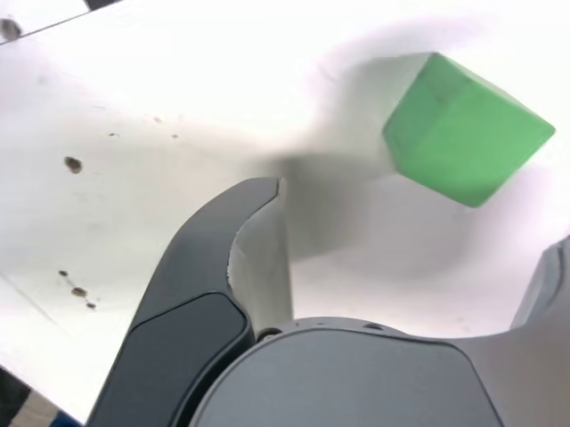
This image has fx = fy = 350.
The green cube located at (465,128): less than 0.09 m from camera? No.
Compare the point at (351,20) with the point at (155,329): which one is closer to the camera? The point at (155,329).
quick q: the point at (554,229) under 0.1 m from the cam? No.
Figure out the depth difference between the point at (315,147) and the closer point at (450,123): About 0.051 m.
